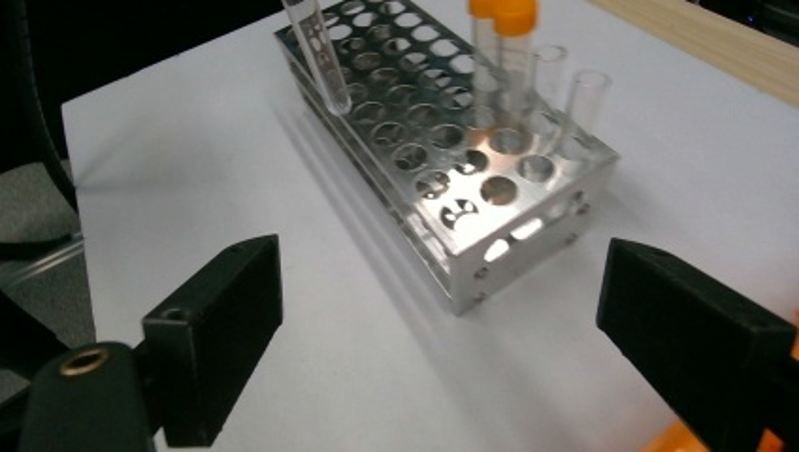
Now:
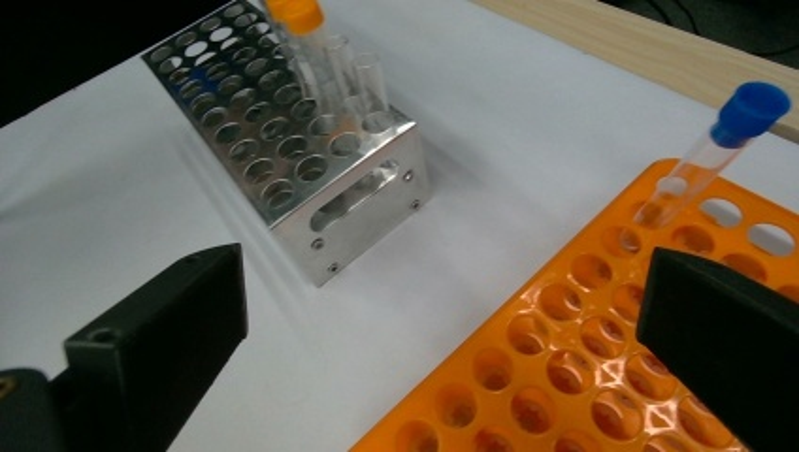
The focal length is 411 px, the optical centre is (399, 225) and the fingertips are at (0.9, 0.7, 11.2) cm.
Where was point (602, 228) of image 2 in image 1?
out of view
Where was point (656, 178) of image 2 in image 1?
out of view
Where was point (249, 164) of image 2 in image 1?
[420, 174]
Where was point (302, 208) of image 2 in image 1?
[491, 236]
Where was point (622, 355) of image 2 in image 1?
out of view
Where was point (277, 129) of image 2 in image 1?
[448, 136]
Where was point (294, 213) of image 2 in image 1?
[483, 241]
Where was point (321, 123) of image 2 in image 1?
[501, 138]
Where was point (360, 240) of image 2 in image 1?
[513, 271]
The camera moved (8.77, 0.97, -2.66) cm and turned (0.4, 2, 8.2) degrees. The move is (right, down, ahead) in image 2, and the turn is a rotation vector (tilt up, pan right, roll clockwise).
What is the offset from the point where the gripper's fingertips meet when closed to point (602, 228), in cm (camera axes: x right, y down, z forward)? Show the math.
Same point in image 1: out of view, so can't triangulate
Depth by eye ~ 20.6 cm
Right of the camera = (x - centre x) * depth / focal length = (602 - 399) * 20.6 / 411 = 10.2 cm
Down from the camera = (y - centre y) * depth / focal length = (228 - 225) * 20.6 / 411 = 0.2 cm
Offset = (right, down, depth) - fingertips = (10.2, 0.2, 20.6) - (0.9, 0.7, 11.2) = (9.3, -0.5, 9.4) cm
Is that point where the fingertips would close? no
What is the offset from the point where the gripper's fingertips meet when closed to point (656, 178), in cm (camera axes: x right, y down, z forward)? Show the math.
Same point in image 1: out of view, so can't triangulate
Depth by eye ~ 21.7 cm
Right of the camera = (x - centre x) * depth / focal length = (656 - 399) * 21.7 / 411 = 13.6 cm
Down from the camera = (y - centre y) * depth / focal length = (178 - 225) * 21.7 / 411 = -2.5 cm
Offset = (right, down, depth) - fingertips = (13.6, -2.5, 21.7) - (0.9, 0.7, 11.2) = (12.7, -3.2, 10.5) cm
Is that point where the fingertips would close? no
